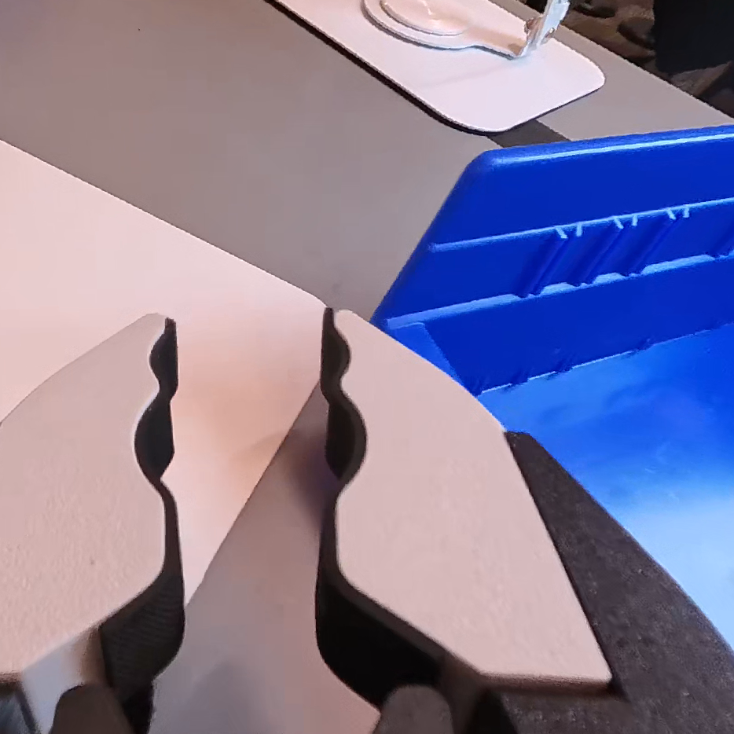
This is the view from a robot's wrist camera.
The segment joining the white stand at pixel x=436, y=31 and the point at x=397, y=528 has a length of 42.3cm.
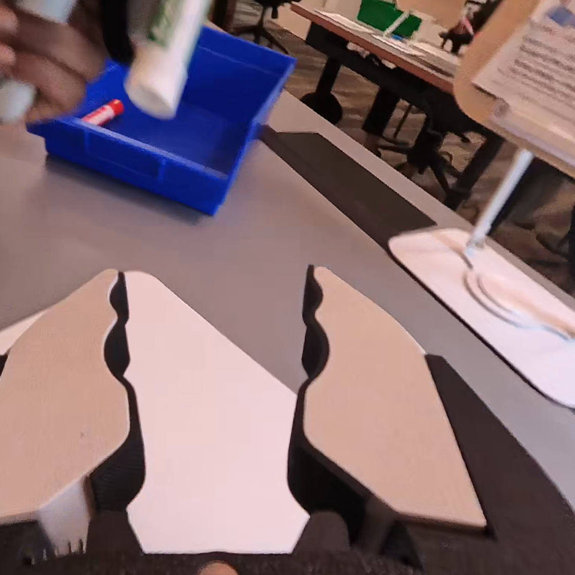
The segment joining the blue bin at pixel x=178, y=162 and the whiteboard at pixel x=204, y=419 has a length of 23.2cm.
